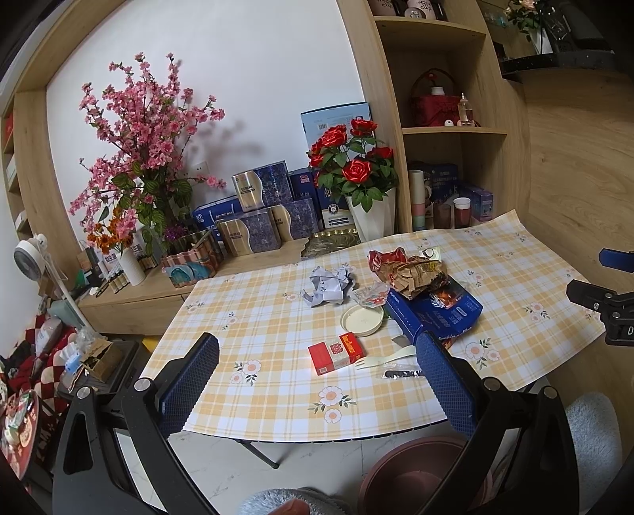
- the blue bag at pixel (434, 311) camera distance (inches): 15.6
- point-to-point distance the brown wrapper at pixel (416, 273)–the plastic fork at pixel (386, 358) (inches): 6.2
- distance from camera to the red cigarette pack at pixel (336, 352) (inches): 16.0
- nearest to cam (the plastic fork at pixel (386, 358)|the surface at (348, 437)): surface at (348, 437)
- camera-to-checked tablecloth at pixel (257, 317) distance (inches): 22.7
